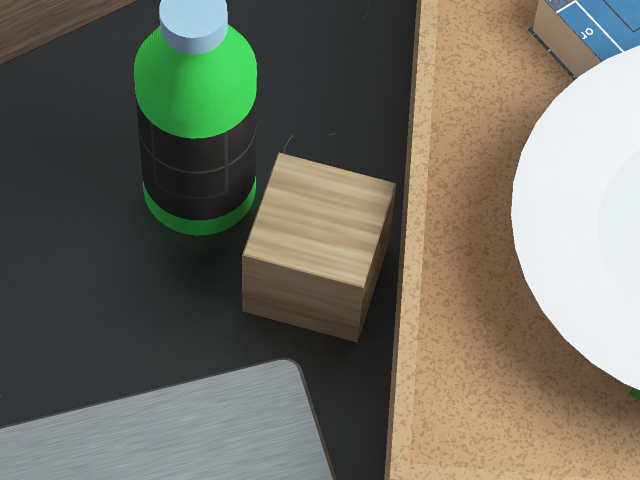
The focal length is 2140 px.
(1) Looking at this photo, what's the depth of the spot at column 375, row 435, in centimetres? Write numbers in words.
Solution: One hundred two centimetres.
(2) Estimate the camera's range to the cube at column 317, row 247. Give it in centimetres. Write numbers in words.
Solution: One hundred centimetres.
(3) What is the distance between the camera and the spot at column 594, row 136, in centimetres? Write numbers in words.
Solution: One hundred four centimetres.
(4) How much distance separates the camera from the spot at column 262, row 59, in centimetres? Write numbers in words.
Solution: One hundred twelve centimetres.
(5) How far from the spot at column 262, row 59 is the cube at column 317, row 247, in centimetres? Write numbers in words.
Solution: Sixteen centimetres.
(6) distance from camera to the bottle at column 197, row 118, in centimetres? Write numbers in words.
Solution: Ninety-seven centimetres.
